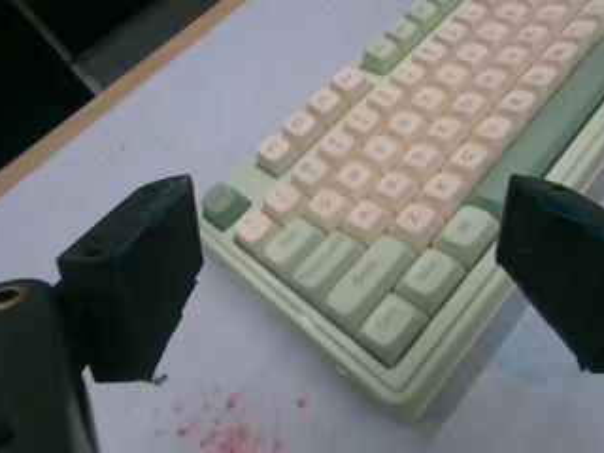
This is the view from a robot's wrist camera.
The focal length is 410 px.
Please work out how wide the Ctrl key at column 387, row 333 is. 0.017 m.
How far apart are the Ctrl key at column 387, row 333 and the keyboard at column 499, row 89 in real space, point to point? 0.130 m.
Which is the closer of the two, the Ctrl key at column 387, row 333 or the green key at column 538, row 148? The Ctrl key.
